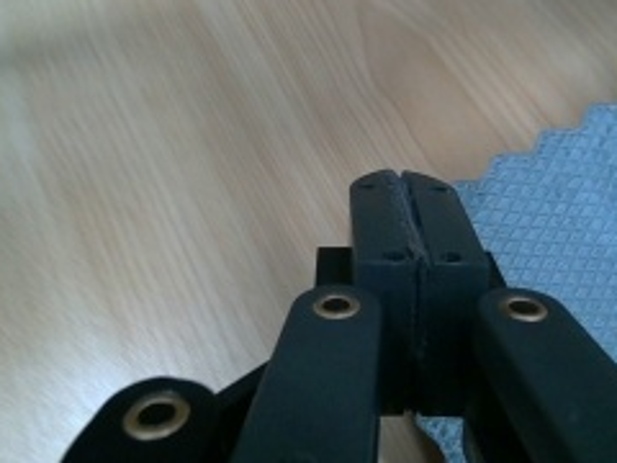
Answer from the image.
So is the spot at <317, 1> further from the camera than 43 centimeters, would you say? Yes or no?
no
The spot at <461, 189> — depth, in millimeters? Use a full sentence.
Along the camera's viewing axis, the spot at <461, 189> is 141 millimeters out.
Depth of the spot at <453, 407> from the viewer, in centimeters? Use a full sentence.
The z-distance from the camera to the spot at <453, 407> is 8.1 centimeters.
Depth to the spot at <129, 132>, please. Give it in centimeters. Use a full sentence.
The distance from the camera to the spot at <129, 132> is 15.4 centimeters.
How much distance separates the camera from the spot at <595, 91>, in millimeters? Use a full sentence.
Measured from the camera, the spot at <595, 91> is 159 millimeters away.
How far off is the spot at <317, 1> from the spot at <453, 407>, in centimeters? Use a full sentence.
Between the spot at <453, 407> and the spot at <317, 1>, the distance is 13.8 centimeters.
